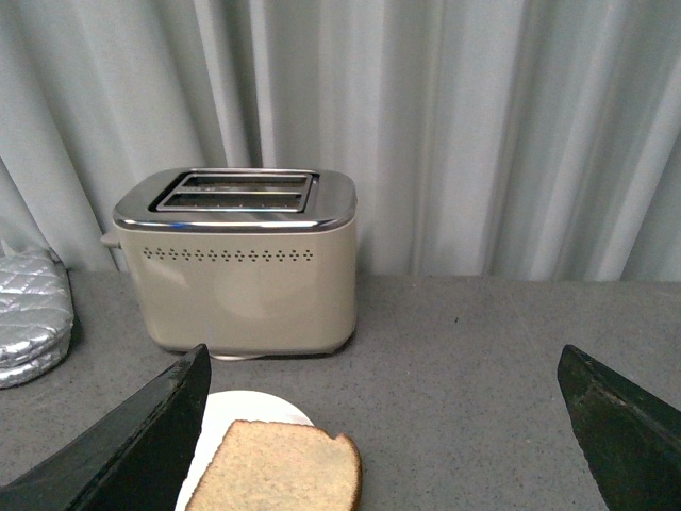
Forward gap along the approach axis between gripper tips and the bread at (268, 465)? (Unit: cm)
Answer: 14.9 cm
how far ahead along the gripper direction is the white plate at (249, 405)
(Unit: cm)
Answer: 22.1 cm
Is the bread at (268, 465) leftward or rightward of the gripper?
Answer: Left
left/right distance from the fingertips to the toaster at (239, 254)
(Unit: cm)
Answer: Left 10.8 cm
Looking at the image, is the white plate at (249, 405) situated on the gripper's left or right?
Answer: Left
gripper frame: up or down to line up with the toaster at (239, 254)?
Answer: Down
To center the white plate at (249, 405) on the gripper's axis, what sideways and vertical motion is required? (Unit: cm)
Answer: Left 10.1 cm; down 27.1 cm
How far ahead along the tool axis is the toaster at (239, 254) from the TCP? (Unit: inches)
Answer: 11.3 in
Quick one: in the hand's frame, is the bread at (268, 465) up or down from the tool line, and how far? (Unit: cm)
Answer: Down 26.3 cm
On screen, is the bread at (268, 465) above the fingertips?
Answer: No
